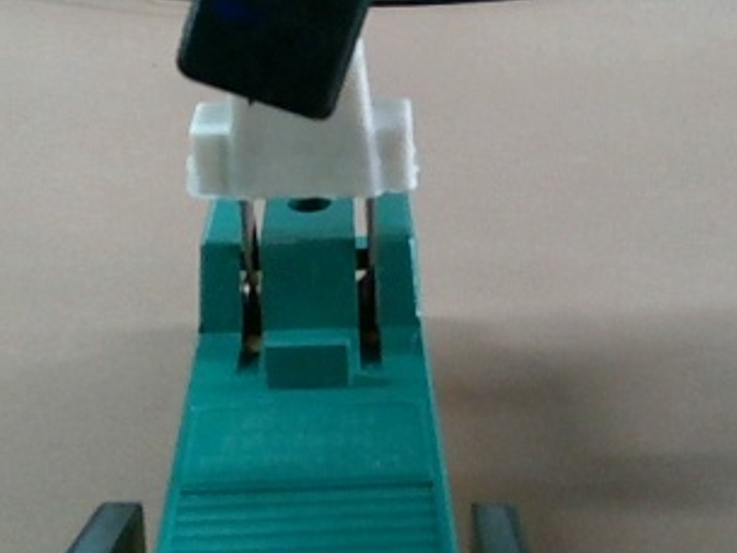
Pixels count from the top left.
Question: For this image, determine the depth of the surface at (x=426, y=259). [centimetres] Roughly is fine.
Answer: 27 centimetres

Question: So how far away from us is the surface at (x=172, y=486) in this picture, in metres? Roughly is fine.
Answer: 0.14 metres

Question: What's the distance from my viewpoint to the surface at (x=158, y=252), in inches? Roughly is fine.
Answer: 11 inches

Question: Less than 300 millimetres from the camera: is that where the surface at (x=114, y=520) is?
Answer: yep

